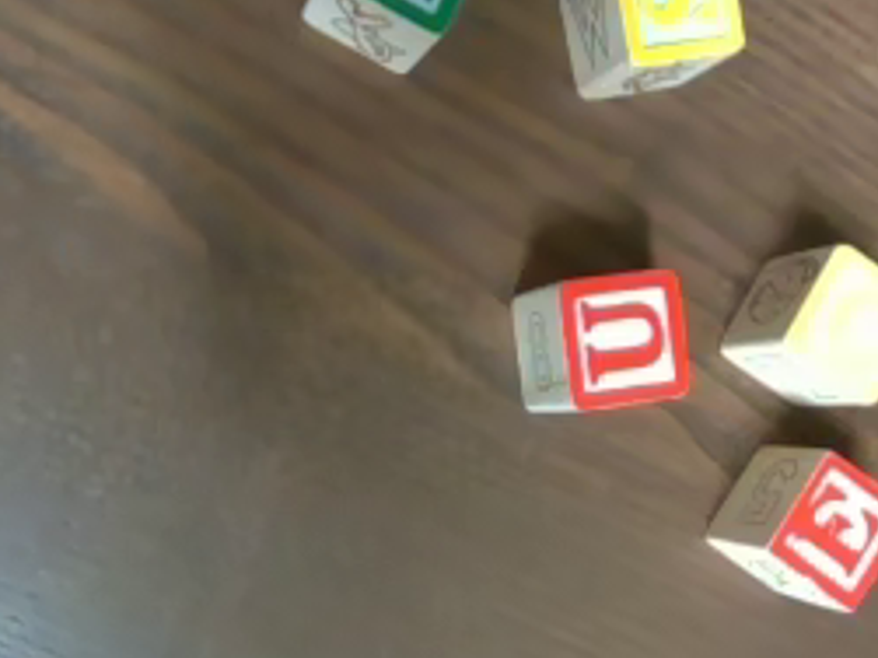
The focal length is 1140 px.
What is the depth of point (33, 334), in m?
0.273
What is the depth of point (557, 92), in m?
0.292
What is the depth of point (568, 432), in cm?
29.5
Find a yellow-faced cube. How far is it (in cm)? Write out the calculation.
Pixel: (834, 313)
Edge pixels: (783, 392), (870, 261)
Size in the image = sqrt((870 - 783)^2 + (392 - 261)^2) = 157 px
Actual size ≈ 3.8 cm
Depth = focal length * actual size / size in the image = 1140 * 3.8 / 157 = 27.6 cm
